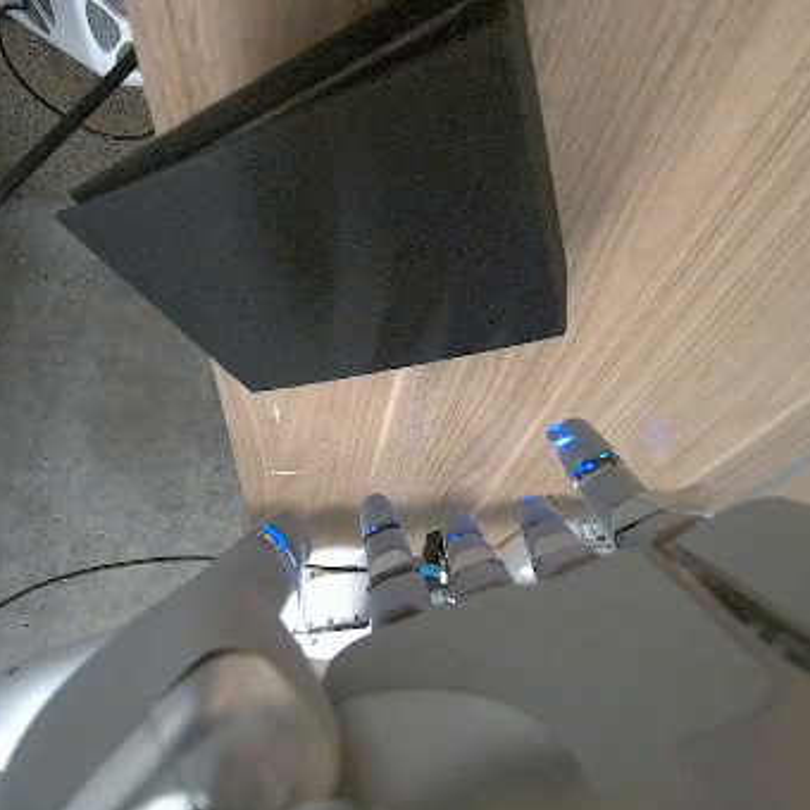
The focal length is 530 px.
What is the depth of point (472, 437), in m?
0.388
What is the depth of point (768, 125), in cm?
19.4
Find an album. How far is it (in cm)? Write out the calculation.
Location: (334, 227)
Edge pixels: (84, 244), (545, 156)
Size in pixels = √((545 - 84)² + (244 - 156)²) = 469 px
Real size ≈ 17.3 cm
Distance = focal length · real size / size in pixels = 530 · 17.3 / 469 = 19.6 cm
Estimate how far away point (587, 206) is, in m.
0.221
